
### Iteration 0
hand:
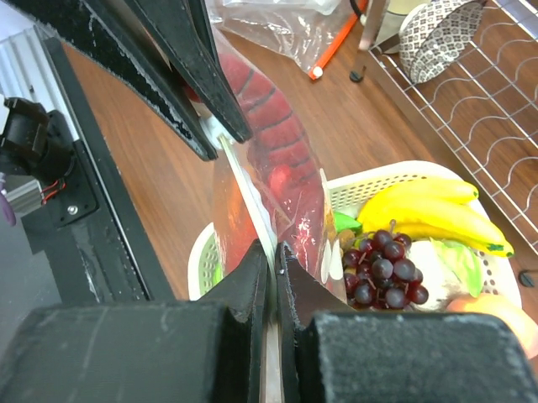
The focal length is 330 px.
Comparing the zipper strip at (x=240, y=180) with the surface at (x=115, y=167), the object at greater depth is the surface at (x=115, y=167).
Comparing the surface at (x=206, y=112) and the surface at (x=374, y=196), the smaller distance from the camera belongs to the surface at (x=206, y=112).
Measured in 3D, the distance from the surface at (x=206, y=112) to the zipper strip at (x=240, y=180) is 2.8 cm.

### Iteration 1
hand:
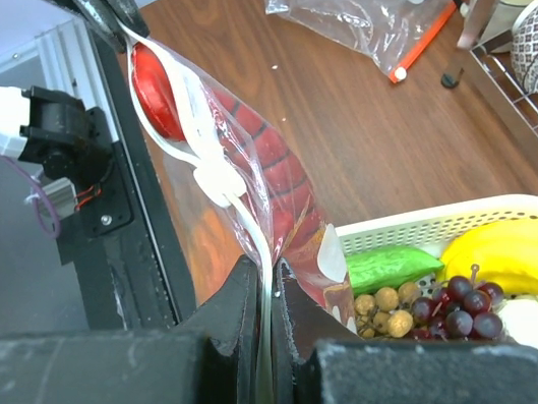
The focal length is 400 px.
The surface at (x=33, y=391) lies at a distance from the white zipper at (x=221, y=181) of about 9.9 cm.
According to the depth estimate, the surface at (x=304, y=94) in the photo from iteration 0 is 54.0 cm from the camera.
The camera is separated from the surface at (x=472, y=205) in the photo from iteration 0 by 37.2 cm.
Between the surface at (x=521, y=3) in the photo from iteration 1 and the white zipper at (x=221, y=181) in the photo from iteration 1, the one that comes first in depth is the white zipper at (x=221, y=181) in the photo from iteration 1.
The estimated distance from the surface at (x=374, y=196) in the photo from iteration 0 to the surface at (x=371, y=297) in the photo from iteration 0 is 15.4 cm.
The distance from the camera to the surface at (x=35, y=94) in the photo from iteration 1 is 44.2 cm.
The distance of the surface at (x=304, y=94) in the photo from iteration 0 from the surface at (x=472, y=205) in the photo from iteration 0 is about 30.4 cm.
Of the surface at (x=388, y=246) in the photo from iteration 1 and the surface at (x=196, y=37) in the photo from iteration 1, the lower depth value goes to the surface at (x=388, y=246) in the photo from iteration 1.
